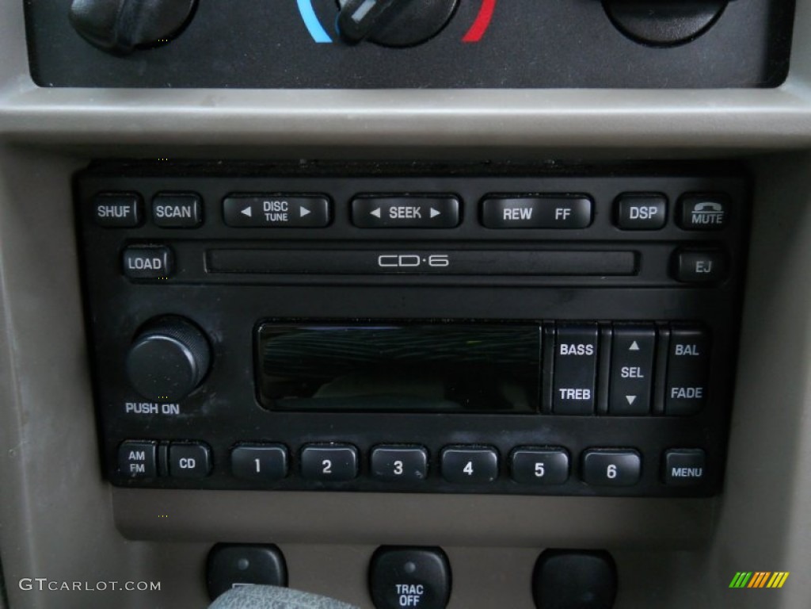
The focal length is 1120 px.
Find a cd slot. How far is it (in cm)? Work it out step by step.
Pixel: (430, 262)
Edges: (209, 262), (637, 265)
Size in the image = √((637 - 209)² + (265 - 262)²) = 428 px
Physical size ≈ 12.6 cm
Distance from the camera = focal length · physical size / size in the image = 1120 · 12.6 / 428 = 33.0 cm
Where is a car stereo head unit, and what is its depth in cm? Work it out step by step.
Pixel: (412, 324)
Edges: (91, 319), (733, 329)
Size in the image = √((733 - 91)² + (329 - 319)²) = 642 px
Physical size ≈ 19.2 cm
Distance from the camera = focal length · physical size / size in the image = 1120 · 19.2 / 642 = 33.5 cm
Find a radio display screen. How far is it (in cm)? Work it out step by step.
Pixel: (399, 366)
Edges: (258, 366), (538, 369)
Size in the image = √((538 - 258)² + (369 - 366)²) = 280 px
Physical size ≈ 8.5 cm
Distance from the camera = focal length · physical size / size in the image = 1120 · 8.5 / 280 = 34.0 cm
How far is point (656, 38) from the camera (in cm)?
29.3
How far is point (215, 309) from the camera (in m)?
0.34
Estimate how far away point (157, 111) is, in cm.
29.3
